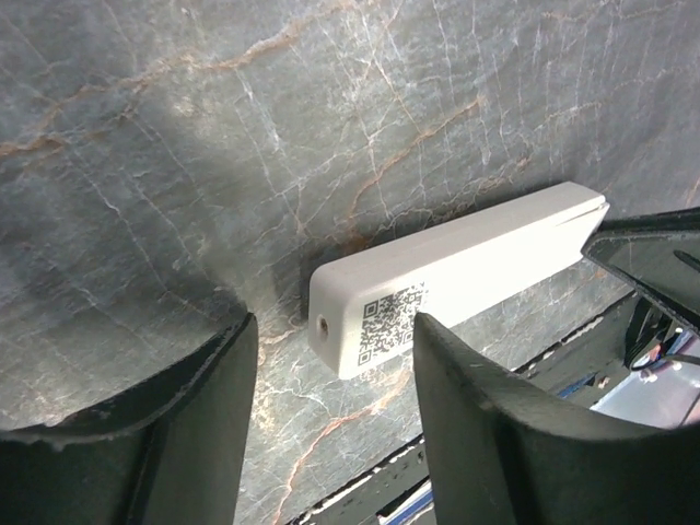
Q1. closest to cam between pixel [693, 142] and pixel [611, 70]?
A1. Pixel [611, 70] is the nearer one.

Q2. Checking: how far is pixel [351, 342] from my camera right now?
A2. Roughly 146 millimetres.

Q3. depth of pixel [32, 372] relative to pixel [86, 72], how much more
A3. Just about 21 millimetres.

